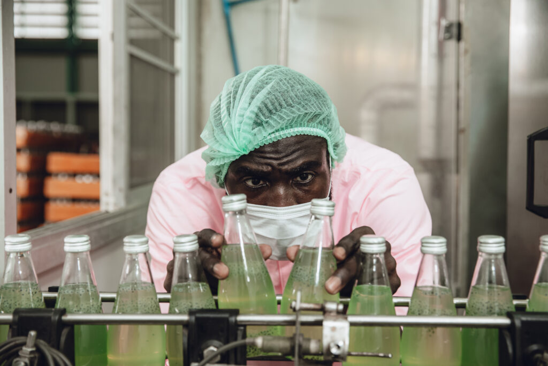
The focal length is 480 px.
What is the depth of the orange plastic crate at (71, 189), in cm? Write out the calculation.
Edges: (43, 186), (100, 188)
Physical size ≈ 37.2 cm
Size in the image = √((100 - 43)² + (188 - 186)²) = 57 px
Distance from the camera = focal length × physical size / size in the image = 480 × 37.2 / 57 = 313.3 cm
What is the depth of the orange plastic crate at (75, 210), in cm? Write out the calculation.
Edges: (44, 211), (99, 209)
Physical size ≈ 36.5 cm
Size in the image = √((99 - 44)² + (211 - 209)²) = 55 px
Distance from the camera = focal length × physical size / size in the image = 480 × 36.5 / 55 = 318.5 cm
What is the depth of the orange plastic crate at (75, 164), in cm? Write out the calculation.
Edges: (46, 162), (99, 163)
Physical size ≈ 35.6 cm
Size in the image = √((99 - 46)² + (163 - 162)²) = 53 px
Distance from the camera = focal length × physical size / size in the image = 480 × 35.6 / 53 = 322.4 cm
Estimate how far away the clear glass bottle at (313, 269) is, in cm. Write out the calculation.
Edges: (328, 199), (292, 313)
Physical size ≈ 20.0 cm
Size in the image = √((328 - 292)² + (313 - 199)²) = 120 px
Distance from the camera = focal length × physical size / size in the image = 480 × 20.0 / 120 = 80.0 cm
